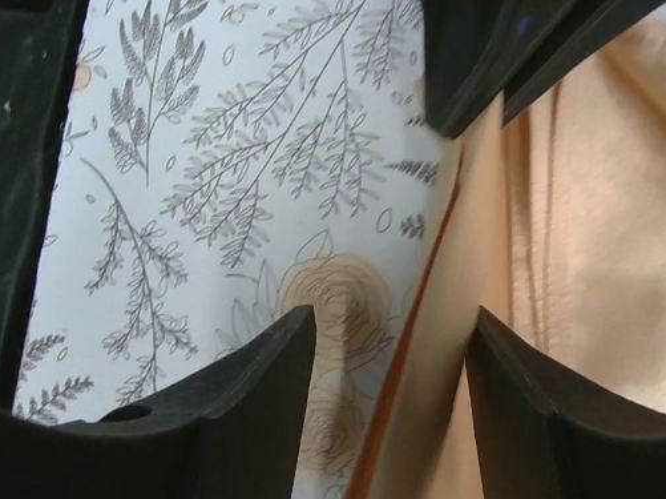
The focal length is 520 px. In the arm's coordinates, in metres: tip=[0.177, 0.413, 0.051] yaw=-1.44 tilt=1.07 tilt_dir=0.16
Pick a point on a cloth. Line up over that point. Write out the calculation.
Cloth: pixel (660, 285)
Where the gripper would land: (394, 324)
Offset right in the picture ≈ 0.088 m
Offset up in the picture ≈ 0.012 m
Picture right, in the arm's axes = (cos(yaw), sin(yaw)) = (cos(-1.44), sin(-1.44)) = (0.130, -0.991)
Picture up, in the arm's axes = (-sin(yaw), cos(yaw)) = (0.991, 0.130)
Move = offset right × picture right + offset up × picture up = 0.088 × (0.130, -0.991) + 0.012 × (0.991, 0.130) = (0.023, -0.086) m
Target = tip + move = (0.177, 0.413) + (0.023, -0.086) = (0.200, 0.327) m
Length of the move = √(0.023² + (-0.086)²) = 0.089 m
Lined up before the move (within 0.02 m)? 0.089 ≥ 0.02, so no
